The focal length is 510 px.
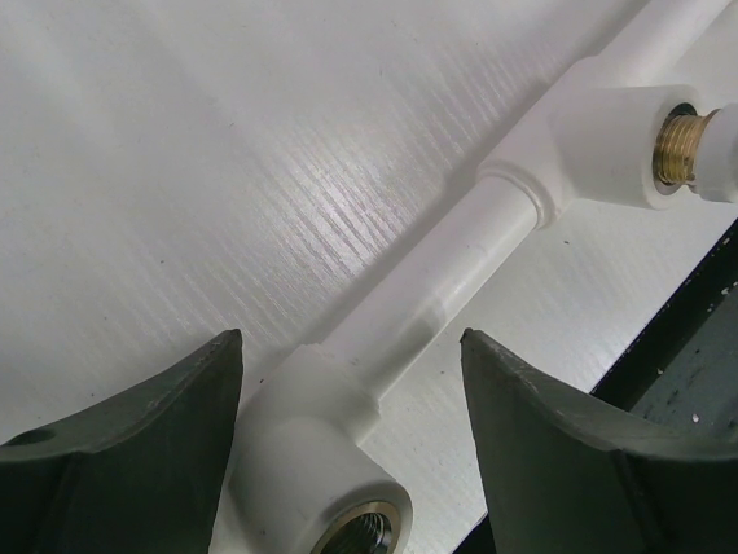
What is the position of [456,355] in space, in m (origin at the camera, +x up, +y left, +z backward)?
(-0.029, -0.032, -0.188)

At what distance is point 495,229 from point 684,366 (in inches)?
5.15

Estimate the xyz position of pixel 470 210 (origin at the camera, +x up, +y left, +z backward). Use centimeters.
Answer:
(2.3, -3.5, -17.3)

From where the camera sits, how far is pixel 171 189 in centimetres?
15.2

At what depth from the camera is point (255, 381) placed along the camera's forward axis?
159 mm

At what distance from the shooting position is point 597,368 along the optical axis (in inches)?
8.39

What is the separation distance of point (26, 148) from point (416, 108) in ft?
0.409

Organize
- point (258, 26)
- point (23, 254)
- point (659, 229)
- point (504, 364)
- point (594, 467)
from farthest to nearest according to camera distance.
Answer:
point (659, 229) → point (258, 26) → point (23, 254) → point (504, 364) → point (594, 467)

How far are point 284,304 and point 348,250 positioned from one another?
1.14 inches

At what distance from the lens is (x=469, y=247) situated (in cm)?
16.6

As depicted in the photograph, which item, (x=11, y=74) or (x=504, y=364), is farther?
(x=11, y=74)

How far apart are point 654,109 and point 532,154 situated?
1.51 inches

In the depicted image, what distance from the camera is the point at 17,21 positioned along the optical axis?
5.47 inches

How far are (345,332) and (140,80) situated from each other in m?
0.098

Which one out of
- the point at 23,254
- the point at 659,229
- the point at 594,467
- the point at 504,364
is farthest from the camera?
the point at 659,229

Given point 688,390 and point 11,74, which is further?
point 688,390

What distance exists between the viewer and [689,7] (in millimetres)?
202

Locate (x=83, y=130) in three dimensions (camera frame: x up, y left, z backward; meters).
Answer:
(0.042, 0.082, -0.144)

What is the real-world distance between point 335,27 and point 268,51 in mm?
26

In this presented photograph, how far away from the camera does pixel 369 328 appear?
0.152 meters

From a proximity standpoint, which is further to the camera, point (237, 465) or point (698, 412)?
point (698, 412)

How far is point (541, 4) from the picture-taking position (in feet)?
0.688

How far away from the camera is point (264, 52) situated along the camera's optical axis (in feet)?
0.543
